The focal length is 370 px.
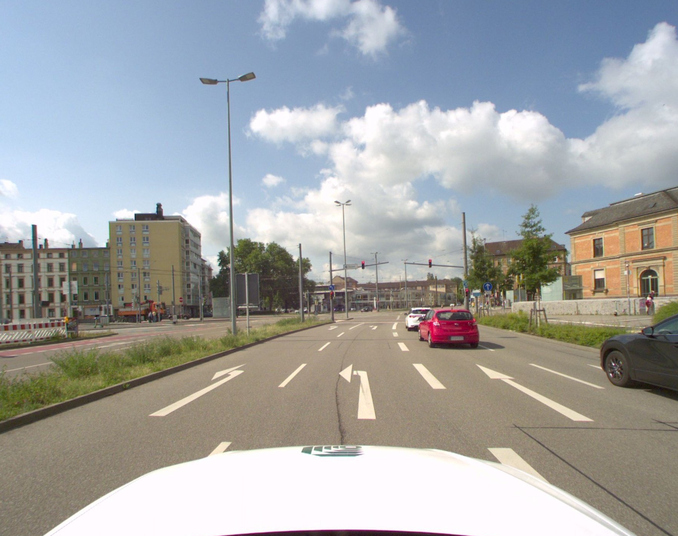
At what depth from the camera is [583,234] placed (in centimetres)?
5281

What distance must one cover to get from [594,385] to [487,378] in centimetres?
184

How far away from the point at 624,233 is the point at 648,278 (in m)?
6.71

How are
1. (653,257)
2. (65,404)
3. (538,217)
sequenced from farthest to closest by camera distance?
(653,257) > (538,217) > (65,404)

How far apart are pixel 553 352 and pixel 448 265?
27290mm

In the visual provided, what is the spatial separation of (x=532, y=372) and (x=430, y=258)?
30.6 metres

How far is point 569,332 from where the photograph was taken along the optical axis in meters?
14.4

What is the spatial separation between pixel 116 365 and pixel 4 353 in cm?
1085

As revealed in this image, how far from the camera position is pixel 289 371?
8.53 metres

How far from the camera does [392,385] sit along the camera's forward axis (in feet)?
23.0

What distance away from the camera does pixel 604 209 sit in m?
53.0

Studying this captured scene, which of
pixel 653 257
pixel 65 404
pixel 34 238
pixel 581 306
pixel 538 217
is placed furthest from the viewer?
pixel 653 257

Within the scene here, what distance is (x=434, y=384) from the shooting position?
6984mm

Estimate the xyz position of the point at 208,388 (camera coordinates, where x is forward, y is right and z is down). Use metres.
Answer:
(6.71, -2.49, 2.25)

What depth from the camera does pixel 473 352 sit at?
464 inches

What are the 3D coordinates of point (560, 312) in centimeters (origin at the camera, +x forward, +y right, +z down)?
(3552, 2102, 425)

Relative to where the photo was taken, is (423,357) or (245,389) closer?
(245,389)

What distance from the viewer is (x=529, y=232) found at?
739 inches

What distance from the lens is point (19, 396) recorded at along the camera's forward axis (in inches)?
219

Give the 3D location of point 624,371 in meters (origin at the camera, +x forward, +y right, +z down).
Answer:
(6.86, 5.28, 1.92)

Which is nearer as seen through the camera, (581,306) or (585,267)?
(581,306)

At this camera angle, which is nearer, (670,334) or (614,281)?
(670,334)

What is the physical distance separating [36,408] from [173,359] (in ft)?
14.5
